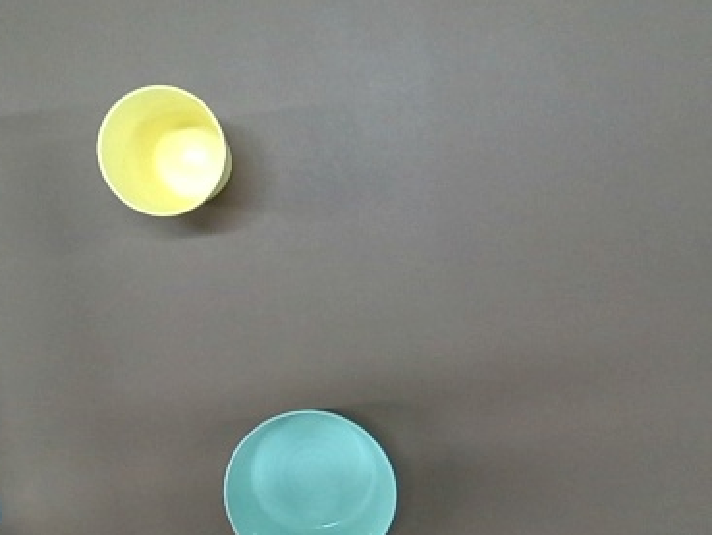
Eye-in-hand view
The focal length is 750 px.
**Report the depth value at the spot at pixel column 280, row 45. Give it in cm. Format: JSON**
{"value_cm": 52.7}

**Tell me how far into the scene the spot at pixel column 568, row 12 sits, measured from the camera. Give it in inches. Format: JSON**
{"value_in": 20.6}

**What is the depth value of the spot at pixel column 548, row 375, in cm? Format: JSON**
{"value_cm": 54.5}

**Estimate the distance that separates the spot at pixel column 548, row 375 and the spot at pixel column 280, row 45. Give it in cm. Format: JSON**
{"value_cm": 30.1}

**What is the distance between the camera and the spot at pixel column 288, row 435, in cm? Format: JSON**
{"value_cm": 54.6}

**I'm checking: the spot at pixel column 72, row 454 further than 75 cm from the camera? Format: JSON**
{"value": false}

